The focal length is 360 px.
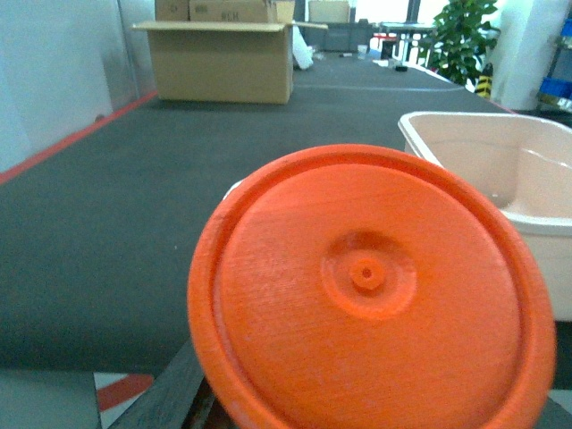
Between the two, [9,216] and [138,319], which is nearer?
[138,319]

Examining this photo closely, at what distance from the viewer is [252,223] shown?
0.067m

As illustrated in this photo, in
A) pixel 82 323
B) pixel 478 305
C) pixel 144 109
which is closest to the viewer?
pixel 478 305

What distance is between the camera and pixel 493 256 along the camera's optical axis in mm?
66

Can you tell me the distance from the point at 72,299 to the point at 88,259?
2.89 inches

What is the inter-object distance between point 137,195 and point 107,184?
84 millimetres

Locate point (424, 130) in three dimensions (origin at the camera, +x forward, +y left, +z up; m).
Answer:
(0.560, -0.203, 0.145)

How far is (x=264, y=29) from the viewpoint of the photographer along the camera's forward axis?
104.4 centimetres

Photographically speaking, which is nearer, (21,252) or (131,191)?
(21,252)

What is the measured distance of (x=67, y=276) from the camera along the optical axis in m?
0.449

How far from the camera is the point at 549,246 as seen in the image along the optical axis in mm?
315

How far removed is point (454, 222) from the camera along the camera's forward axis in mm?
68

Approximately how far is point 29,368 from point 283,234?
1.517ft

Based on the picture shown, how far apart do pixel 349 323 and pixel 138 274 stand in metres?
0.440

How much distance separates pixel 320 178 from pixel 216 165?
73.0 centimetres

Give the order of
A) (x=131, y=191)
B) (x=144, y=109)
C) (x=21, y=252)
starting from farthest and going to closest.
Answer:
(x=144, y=109) > (x=131, y=191) > (x=21, y=252)

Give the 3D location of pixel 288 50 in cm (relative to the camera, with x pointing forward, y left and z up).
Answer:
(121.7, 1.8, 58.6)

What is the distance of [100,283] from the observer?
43.9cm

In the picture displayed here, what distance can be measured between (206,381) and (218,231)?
0.030 metres

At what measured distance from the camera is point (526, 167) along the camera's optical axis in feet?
1.839

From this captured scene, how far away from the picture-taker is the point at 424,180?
6.9cm

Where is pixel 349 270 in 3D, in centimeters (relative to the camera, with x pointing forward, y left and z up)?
(6.9, -1.1, -0.9)

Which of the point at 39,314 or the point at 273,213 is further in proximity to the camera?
the point at 39,314
